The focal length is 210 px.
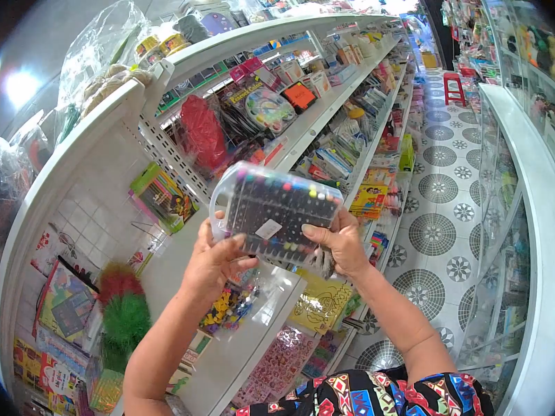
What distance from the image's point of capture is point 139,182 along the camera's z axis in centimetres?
52.4

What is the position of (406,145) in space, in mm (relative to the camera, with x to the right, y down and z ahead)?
(1141, -578, 1592)

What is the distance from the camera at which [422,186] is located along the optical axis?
1.636 m

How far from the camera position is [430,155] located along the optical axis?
1844 millimetres

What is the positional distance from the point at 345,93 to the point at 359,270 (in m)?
0.760

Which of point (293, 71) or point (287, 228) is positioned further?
point (293, 71)

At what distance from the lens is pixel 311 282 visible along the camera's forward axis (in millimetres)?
990

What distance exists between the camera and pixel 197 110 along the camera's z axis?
557 millimetres

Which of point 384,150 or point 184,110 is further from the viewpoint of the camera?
point 384,150

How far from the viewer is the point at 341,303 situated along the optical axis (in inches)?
32.53

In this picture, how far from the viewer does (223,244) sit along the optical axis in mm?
271

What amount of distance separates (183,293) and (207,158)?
1.515ft

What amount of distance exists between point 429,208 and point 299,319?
56.06 inches

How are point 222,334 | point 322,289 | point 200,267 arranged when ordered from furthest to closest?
point 322,289
point 222,334
point 200,267

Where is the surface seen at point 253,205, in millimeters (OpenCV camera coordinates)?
(-30, -3, 272)

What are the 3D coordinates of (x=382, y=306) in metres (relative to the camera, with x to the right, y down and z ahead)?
(0.164, 0.153, 0.277)

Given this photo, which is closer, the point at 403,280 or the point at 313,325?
the point at 313,325

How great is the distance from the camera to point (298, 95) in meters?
0.751

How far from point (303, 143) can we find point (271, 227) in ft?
1.201

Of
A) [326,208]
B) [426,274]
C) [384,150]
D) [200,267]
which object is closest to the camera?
[200,267]

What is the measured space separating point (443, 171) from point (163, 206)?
2.290m

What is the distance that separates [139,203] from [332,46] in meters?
1.445

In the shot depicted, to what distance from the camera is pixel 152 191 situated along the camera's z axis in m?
0.542
